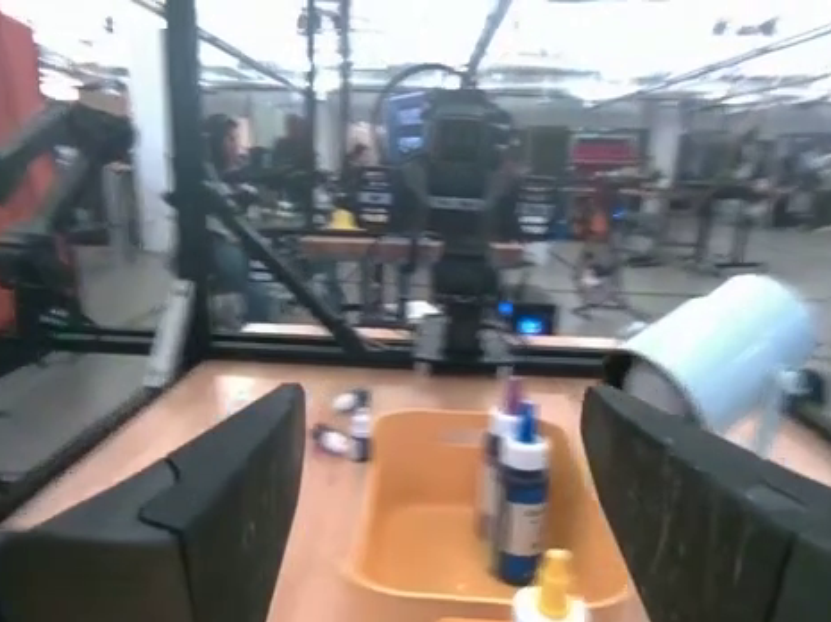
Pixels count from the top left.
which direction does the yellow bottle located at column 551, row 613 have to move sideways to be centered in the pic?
left
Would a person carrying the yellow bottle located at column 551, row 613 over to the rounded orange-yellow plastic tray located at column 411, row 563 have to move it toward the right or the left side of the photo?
left
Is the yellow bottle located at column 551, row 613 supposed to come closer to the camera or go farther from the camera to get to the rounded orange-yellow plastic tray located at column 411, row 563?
farther
